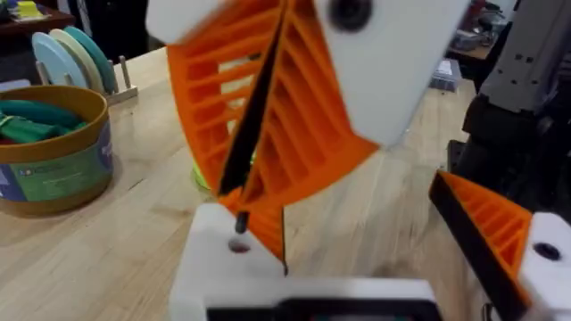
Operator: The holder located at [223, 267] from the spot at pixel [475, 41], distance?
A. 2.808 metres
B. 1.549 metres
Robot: B. 1.549 metres
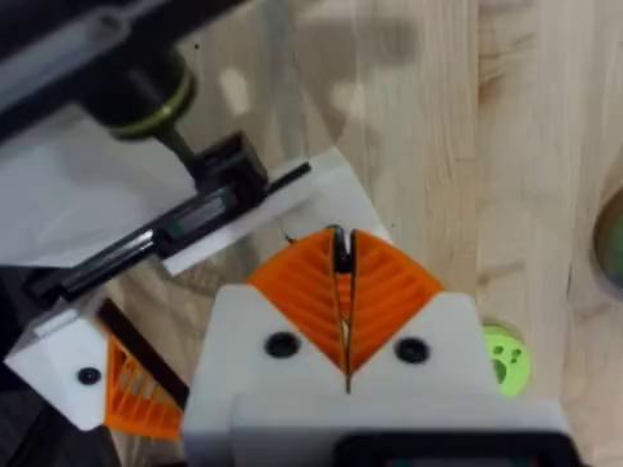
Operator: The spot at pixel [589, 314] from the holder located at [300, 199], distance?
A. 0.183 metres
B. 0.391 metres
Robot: B. 0.391 metres
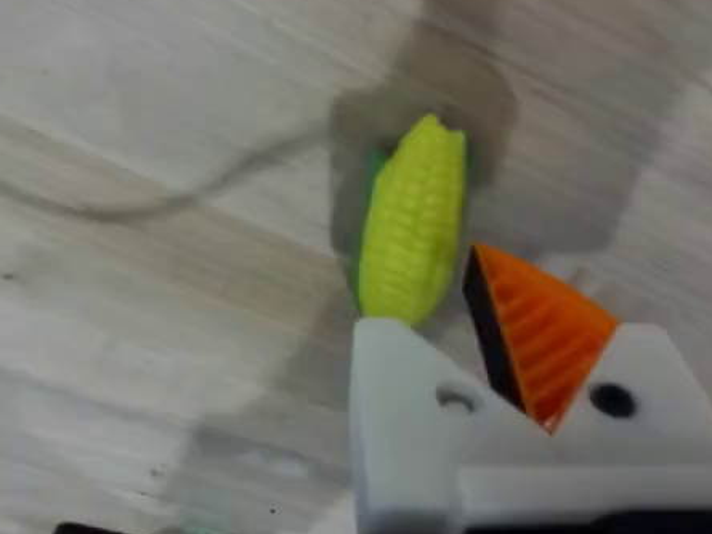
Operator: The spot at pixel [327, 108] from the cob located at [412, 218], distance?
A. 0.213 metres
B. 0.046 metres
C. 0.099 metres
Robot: B. 0.046 metres
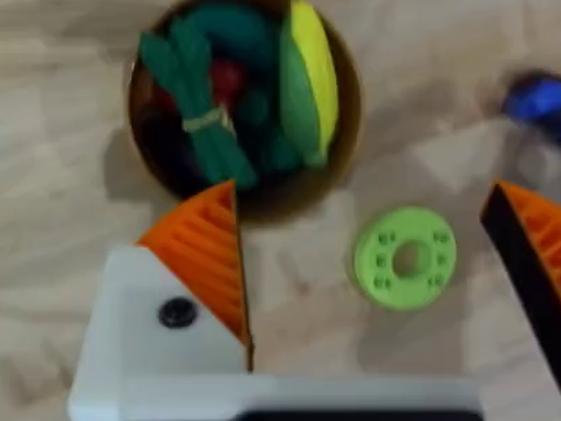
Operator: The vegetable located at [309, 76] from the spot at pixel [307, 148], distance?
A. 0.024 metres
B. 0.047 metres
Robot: B. 0.047 metres
